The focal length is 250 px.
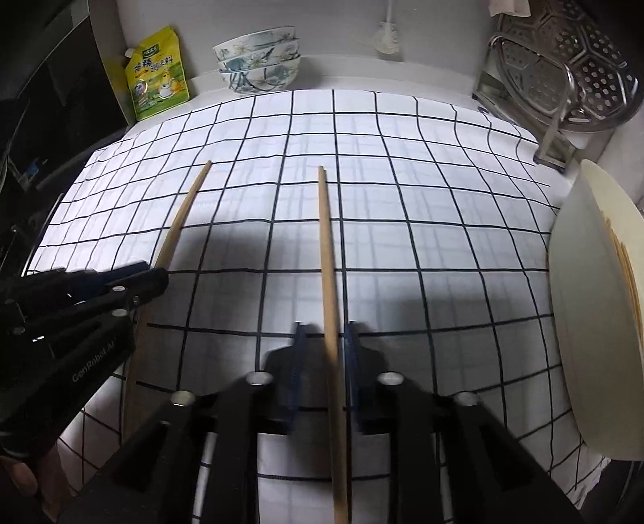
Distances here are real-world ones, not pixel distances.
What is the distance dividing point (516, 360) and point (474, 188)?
0.147m

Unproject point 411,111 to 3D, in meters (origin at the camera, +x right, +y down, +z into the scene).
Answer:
(0.097, -0.181, 0.218)

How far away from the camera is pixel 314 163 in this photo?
0.634 feet

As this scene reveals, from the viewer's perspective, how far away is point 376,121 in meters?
0.226

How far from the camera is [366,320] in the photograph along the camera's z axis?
0.427 ft

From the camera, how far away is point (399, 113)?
0.728 ft

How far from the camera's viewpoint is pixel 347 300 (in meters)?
0.136

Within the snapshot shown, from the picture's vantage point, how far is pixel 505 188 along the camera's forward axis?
0.183m

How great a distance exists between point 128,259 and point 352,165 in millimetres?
200

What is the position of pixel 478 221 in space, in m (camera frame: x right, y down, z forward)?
(0.121, -0.042, 0.163)

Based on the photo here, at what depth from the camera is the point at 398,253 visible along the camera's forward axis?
0.150 meters

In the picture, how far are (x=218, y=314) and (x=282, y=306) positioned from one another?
0.038 meters

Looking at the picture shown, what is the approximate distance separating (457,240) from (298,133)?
17.9 centimetres

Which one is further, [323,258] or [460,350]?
[323,258]

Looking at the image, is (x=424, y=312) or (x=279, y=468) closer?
(x=279, y=468)

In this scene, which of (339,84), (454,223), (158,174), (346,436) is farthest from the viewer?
(339,84)

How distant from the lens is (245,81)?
9.07 inches

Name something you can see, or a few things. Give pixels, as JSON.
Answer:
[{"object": "cream plate", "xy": [584, 323]}]
